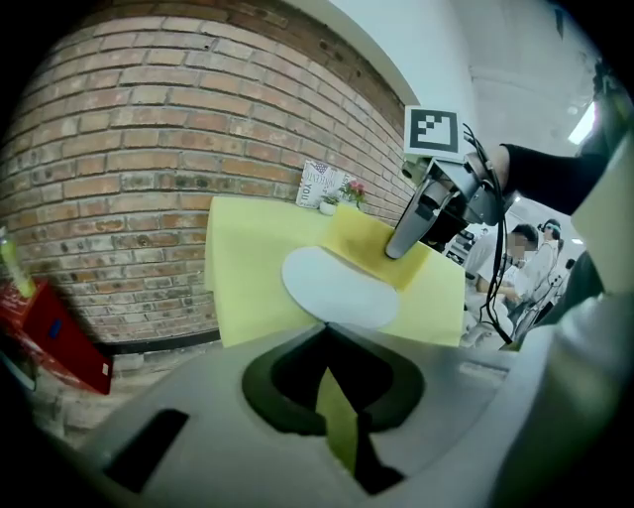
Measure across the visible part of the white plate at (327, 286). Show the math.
Actual size ≈ 13.8 cm
Edge pixels: (283, 263), (389, 321)
Size in the image = sqrt((389 - 283)^2 + (321 - 263)^2) = 121 px
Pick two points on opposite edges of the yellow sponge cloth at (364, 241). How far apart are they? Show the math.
Actual size ≈ 14.1 cm
Edge pixels: (330, 223), (417, 271)
Size in the image = sqrt((417 - 330)^2 + (271 - 223)^2) = 99 px
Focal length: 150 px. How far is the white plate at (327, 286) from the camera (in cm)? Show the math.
Distance = focal length * actual size / size in the image = 150 * 13.8 / 121 = 17.1 cm
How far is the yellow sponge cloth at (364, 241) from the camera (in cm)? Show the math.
Distance = focal length * actual size / size in the image = 150 * 14.1 / 99 = 21.4 cm
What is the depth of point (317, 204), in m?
0.567
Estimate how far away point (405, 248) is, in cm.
16.6
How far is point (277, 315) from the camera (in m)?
0.126
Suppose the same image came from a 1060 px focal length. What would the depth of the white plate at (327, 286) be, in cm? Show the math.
Distance = focal length * actual size / size in the image = 1060 * 13.8 / 121 = 120.9 cm
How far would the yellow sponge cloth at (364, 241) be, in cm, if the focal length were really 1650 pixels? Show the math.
Distance = focal length * actual size / size in the image = 1650 * 14.1 / 99 = 235.0 cm
